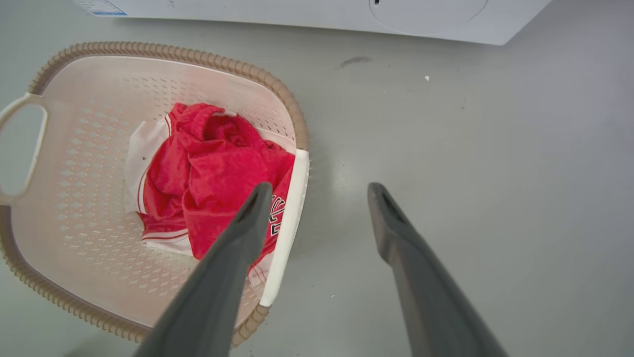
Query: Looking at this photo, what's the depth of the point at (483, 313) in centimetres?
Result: 29.4 cm
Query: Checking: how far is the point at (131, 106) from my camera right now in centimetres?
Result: 34.2 cm
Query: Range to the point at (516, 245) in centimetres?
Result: 30.0 cm
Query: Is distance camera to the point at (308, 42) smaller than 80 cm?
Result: yes
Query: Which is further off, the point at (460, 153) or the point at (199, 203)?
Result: the point at (460, 153)
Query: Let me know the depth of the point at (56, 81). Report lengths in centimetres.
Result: 26.2 cm
